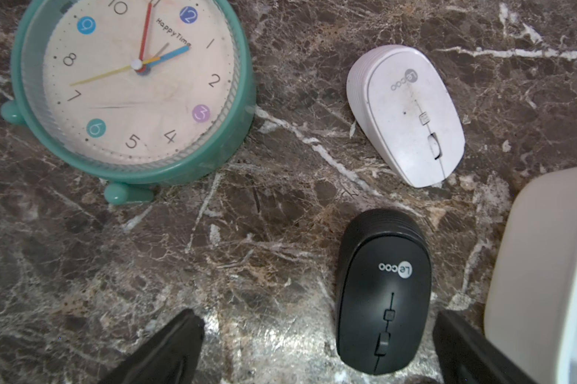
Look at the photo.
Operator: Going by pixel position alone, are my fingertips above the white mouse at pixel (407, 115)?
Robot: no
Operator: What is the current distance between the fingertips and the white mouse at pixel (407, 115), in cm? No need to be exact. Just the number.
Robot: 12
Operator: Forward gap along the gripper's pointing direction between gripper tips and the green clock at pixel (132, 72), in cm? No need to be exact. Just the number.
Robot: 9
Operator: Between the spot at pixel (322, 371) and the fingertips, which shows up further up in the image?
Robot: the fingertips
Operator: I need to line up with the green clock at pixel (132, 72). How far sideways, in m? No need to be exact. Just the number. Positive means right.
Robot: -0.11
